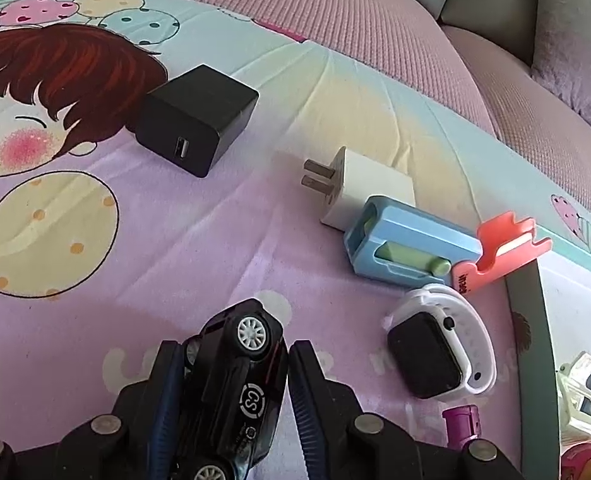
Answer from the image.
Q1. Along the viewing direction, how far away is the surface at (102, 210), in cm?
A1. Somewhere near 14.8 centimeters.

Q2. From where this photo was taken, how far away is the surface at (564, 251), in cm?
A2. Depth: 23.5 centimeters.

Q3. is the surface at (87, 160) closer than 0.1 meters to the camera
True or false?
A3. false

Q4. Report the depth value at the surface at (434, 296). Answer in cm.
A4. 16.7 centimeters, roughly.

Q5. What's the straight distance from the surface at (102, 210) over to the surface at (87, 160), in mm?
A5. They're about 29 millimeters apart.

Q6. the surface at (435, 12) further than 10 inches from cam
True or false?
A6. true

